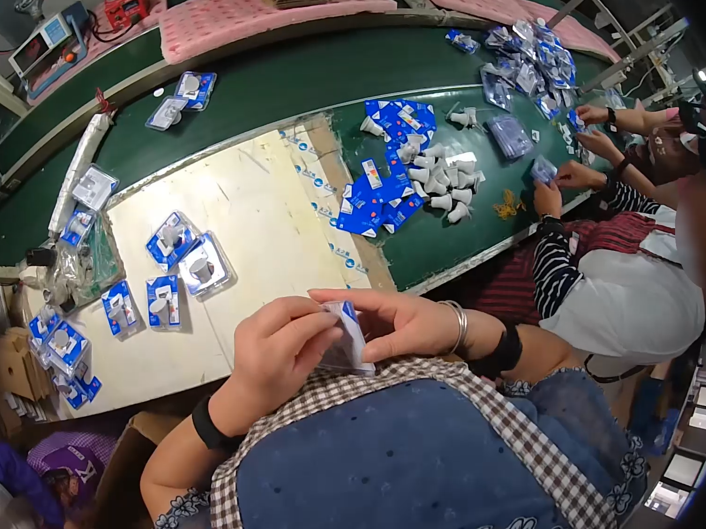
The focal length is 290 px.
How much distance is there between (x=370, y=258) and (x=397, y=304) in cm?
27.0

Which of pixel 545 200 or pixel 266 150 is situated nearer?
pixel 266 150

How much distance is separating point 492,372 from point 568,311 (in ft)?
0.762

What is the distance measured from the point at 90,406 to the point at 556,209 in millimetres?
1123

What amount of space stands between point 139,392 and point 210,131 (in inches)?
21.68

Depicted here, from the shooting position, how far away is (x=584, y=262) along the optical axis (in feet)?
1.358

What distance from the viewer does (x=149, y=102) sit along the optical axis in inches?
17.58

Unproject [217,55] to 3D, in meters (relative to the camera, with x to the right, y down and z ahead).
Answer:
(-0.284, -0.469, 0.460)

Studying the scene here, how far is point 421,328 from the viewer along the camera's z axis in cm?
24.4

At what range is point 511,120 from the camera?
598 mm

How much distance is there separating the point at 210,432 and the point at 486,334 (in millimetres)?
300

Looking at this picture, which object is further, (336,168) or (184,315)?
(336,168)

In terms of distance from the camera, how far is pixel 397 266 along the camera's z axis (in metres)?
0.539

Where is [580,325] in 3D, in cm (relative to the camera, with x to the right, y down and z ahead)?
(40.1, 10.4, 37.5)

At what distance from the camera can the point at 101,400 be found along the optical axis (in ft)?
1.262

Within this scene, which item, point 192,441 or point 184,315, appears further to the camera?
point 184,315

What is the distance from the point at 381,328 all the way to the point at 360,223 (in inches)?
10.31

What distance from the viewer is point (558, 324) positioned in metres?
0.397

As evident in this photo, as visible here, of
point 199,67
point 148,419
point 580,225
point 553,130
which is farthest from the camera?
point 553,130

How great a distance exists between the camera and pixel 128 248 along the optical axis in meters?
0.425

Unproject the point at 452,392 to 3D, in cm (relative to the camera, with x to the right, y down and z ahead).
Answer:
(7.2, 9.0, 18.1)

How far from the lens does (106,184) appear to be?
0.413 meters

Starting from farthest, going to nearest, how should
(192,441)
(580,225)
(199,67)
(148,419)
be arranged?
(580,225) > (199,67) > (148,419) > (192,441)
